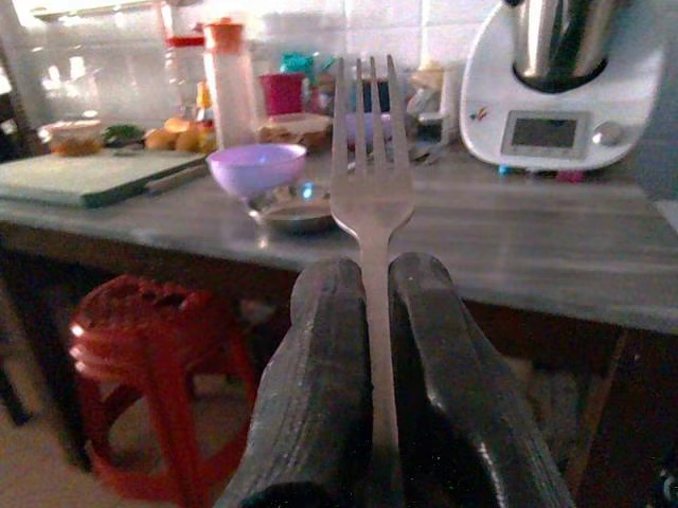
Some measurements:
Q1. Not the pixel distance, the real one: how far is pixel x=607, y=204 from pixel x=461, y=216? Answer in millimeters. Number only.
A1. 193

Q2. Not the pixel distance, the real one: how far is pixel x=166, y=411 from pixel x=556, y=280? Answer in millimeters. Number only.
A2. 687

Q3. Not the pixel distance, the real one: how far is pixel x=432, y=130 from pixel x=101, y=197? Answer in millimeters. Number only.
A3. 613

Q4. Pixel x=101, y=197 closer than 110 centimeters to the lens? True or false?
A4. True

